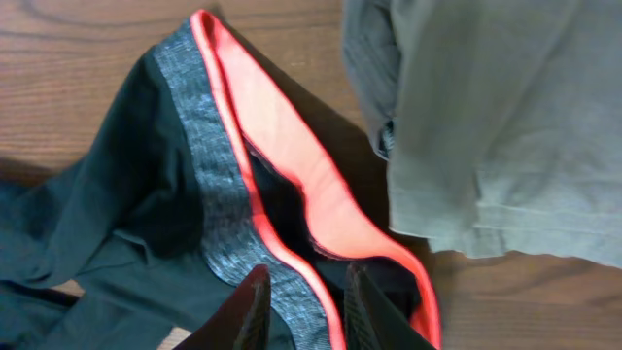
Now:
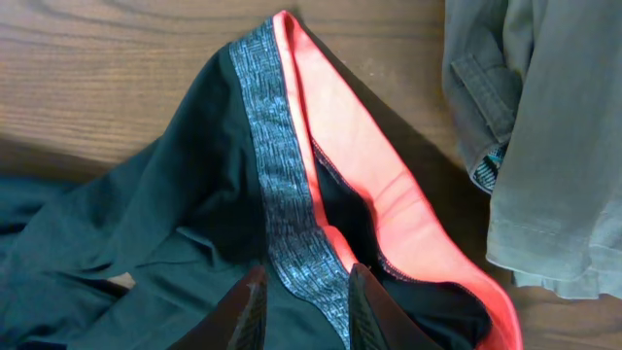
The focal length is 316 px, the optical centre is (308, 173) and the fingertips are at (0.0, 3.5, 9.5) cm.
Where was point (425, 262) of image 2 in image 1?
[350, 240]
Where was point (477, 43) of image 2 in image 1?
[368, 24]
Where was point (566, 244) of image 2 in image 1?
[449, 205]
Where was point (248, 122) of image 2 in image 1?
[180, 121]
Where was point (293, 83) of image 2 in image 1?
[217, 79]
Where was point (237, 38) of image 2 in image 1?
[160, 41]
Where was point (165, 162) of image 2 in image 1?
[95, 168]
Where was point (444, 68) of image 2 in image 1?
[341, 51]
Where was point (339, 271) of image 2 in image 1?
[266, 256]
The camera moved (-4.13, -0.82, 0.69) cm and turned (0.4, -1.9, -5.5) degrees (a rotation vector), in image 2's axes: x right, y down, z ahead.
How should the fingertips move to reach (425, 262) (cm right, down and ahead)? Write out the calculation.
In image 1: (350, 240)
Lens distortion: small
Without the rotation = (350, 240) rotated by (-0.4, 1.9, 5.5) degrees = (354, 247)
Disparity in x = 354 - 425 = -71 px
Pixels from centre = 354 - 308 = 46 px
Depth = (focal length * move right - pixels from centre * move ahead) / disparity = (316 * (-4.13) - 46 * 0.69) / (-71) = (-1305.08 - 31.74) / (-71) = -1336.82 / (-71) = 18.8 cm
Right of the camera = (x - centre x) * depth / focal length = (425 - 308) * 18.8 / 316 = 7.0 cm
Down from the camera = (y - centre y) * depth / focal length = (262 - 173) * 18.8 / 316 = 5.3 cm
From the fingertips = (right, down, depth) - fingertips = (7.0, 5.3, 18.8) - (0.0, 3.5, 9.5) = (7.0, 1.8, 9.3) cm
Between the fingers? no
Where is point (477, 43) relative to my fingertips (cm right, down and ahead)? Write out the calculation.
In image 1: (368, 24)
Lens distortion: small
Without the rotation = (368, 24) rotated by (-0.4, 1.9, 5.5) degrees = (393, 33)
Disparity in x = 393 - 477 = -84 px
Pixels from centre = 393 - 308 = 85 px
Depth = (focal length * move right - pixels from centre * move ahead) / disparity = (316 * (-4.13) - 85 * 0.69) / (-84) = (-1305.08 - 58.65) / (-84) = -1363.73 / (-84) = 16.2 cm
Right of the camera = (x - centre x) * depth / focal length = (477 - 308) * 16.2 / 316 = 8.7 cm
Down from the camera = (y - centre y) * depth / focal length = (43 - 173) * 16.2 / 316 = -6.7 cm
From the fingertips = (right, down, depth) - fingertips = (8.7, -6.7, 16.2) - (0.0, 3.5, 9.5) = (8.7, -10.2, 6.7) cm
Between the fingers? no
